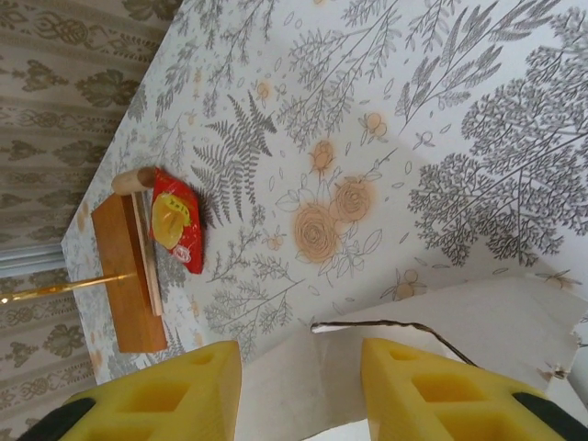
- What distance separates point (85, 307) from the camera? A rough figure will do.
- Approximately 66 cm.
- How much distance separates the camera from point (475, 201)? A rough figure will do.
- Estimated at 19 cm.
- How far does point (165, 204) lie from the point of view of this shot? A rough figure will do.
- Looks like 38 cm.
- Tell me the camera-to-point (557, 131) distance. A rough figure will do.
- Looks like 16 cm.
